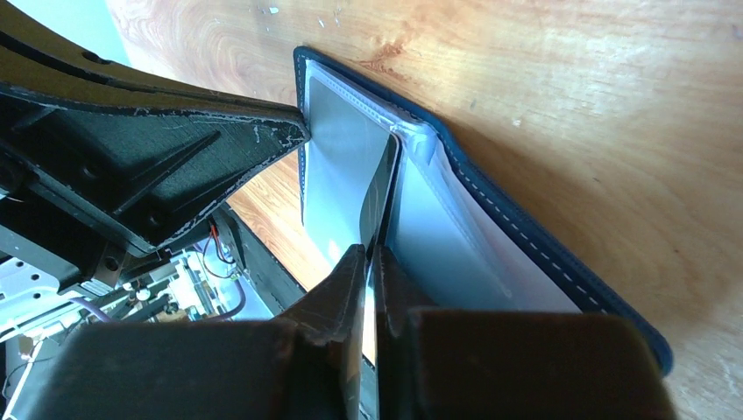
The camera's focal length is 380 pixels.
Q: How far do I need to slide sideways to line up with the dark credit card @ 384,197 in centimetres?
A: right: 1.2 centimeters
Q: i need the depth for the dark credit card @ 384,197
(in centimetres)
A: about 12.9 centimeters
